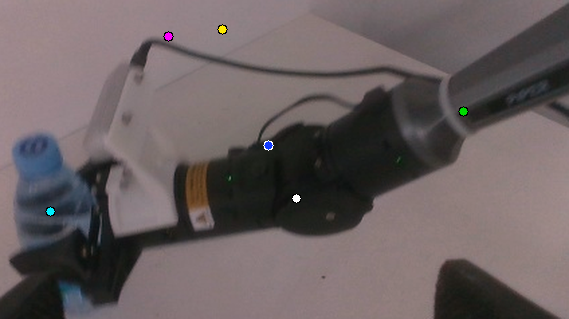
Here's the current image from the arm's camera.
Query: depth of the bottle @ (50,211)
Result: roughly 41.4 cm
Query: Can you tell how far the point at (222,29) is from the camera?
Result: roughly 81.6 cm
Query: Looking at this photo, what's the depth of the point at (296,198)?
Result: roughly 39.6 cm
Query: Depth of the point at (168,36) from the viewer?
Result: roughly 75.1 cm
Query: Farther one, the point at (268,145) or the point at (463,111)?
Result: the point at (268,145)
